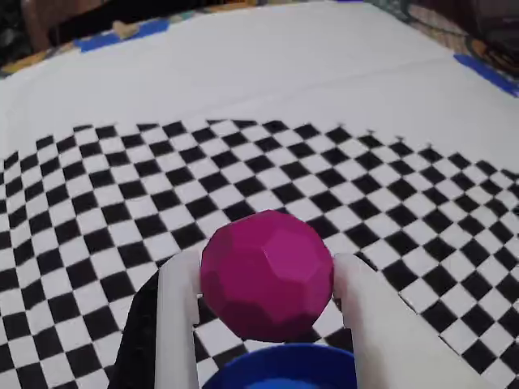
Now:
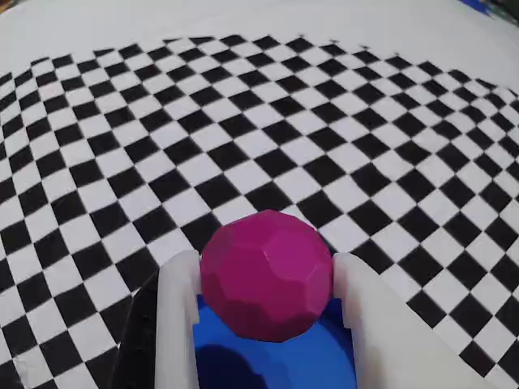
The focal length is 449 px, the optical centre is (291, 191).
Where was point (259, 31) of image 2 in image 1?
[300, 118]
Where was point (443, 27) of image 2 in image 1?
[473, 114]
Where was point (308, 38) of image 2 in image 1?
[346, 128]
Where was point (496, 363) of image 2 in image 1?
out of view
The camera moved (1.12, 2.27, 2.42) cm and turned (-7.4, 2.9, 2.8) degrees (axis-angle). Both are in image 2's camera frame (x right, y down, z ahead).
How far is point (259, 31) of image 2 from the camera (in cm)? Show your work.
Same point in image 1: (300, 118)
Lens distortion: too large to triangulate
Depth ~ 36.9 cm
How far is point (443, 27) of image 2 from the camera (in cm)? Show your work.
Same point in image 1: (473, 114)
Lens distortion: too large to triangulate
Depth ~ 41.8 cm
